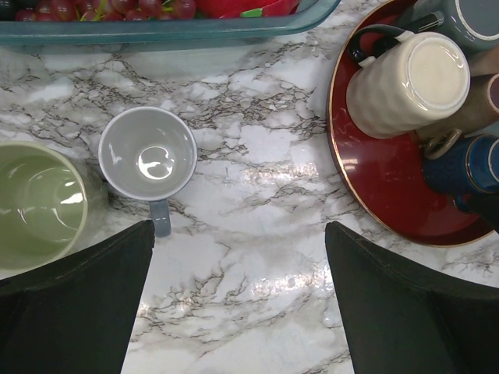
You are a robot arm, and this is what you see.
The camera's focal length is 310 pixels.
If someone said the camera shows the dark handle near (359, 56) on the gripper's left, would you agree or disagree? Disagree.
Suppose a robot drags the dark handle near (359, 56) a little to the right. Relative to the image, is that away from the centre or toward the centre? Away from the centre.
Viewing this photo on a small screen that starts at the top and scrolls down, which of the dark handle near (359, 56) or the green mug near (52, 196) comes into view last? The green mug.
To get the green mug near (52, 196) out of the picture by the longest sideways route, do I slide it right or left? Right.
Cropping in from just one edge, from which edge, bottom or top, would the dark handle near (359, 56) survive longer than the green mug near (52, 196)? Bottom.
